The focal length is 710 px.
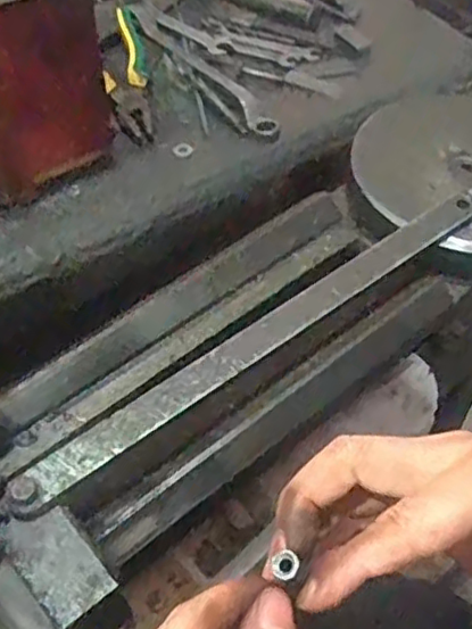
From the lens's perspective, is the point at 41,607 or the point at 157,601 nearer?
the point at 41,607

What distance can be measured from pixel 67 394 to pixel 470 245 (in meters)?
0.309

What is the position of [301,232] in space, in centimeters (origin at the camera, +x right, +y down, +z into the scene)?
(5.3, -6.5, 57.2)

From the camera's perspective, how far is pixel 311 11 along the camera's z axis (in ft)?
2.468

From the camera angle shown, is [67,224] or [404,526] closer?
[404,526]

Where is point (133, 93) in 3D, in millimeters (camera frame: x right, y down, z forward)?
(-96, -206, 686)

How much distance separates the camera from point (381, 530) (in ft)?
0.747

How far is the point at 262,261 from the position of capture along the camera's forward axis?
0.552m

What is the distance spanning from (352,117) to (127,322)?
30.9 centimetres

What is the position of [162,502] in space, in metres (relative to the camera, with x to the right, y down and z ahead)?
(-0.045, 0.115, 0.429)

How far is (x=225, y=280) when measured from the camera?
0.539 metres

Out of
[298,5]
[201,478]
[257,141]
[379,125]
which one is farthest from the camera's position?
[298,5]

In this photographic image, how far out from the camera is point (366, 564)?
0.224 metres

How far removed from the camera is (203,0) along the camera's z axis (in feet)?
2.528

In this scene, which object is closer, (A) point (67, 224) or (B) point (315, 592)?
(B) point (315, 592)

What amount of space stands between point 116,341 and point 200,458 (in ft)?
0.363

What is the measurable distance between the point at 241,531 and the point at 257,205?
284 mm

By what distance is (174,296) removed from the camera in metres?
0.525

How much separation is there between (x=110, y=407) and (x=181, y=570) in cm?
14.1

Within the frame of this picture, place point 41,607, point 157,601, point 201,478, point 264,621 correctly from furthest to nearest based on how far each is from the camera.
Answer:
point 157,601, point 201,478, point 41,607, point 264,621

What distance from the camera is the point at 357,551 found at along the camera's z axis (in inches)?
8.91

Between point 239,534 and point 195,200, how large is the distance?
0.282 meters

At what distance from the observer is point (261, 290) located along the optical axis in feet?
1.785
